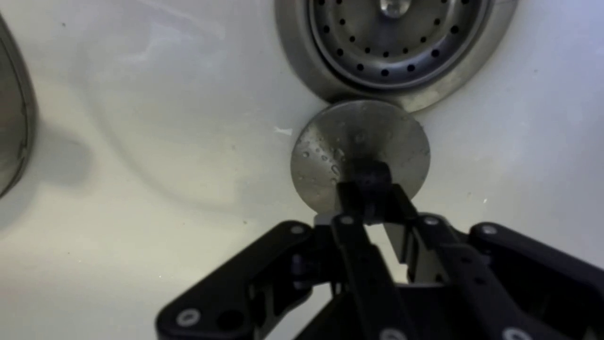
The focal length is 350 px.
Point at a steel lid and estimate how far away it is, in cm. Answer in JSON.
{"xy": [354, 130], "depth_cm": 17.9}
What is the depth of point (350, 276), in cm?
9.1
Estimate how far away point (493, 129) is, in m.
0.19
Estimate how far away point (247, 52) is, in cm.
16.4
